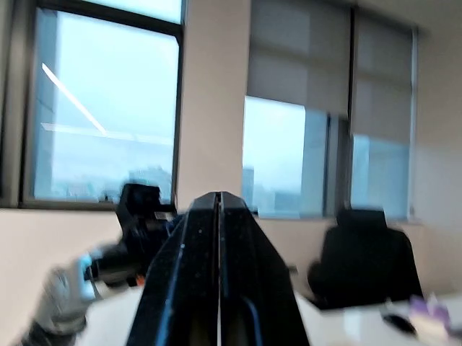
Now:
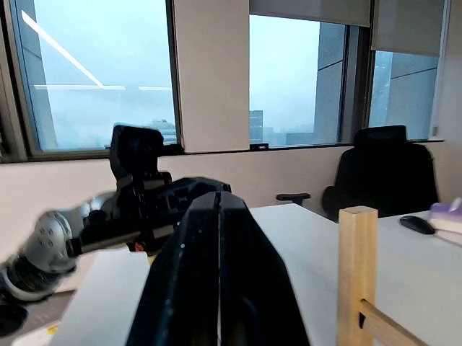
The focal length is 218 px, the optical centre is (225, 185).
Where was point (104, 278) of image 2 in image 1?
out of view
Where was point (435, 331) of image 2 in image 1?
out of view
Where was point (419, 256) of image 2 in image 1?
out of view
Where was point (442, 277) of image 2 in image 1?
out of view
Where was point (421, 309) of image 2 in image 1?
out of view
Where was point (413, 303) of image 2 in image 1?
out of view
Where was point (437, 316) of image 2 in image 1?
out of view
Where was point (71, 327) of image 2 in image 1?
out of view
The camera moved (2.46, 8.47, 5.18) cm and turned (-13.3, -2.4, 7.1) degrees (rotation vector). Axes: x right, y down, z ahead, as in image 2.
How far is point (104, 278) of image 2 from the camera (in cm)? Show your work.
Match in image 1: out of view, so can't triangulate
Depth by eye ≈ 51.3 cm
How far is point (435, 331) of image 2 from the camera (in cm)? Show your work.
Match in image 1: out of view, so can't triangulate
Depth by eye ≈ 31.7 cm
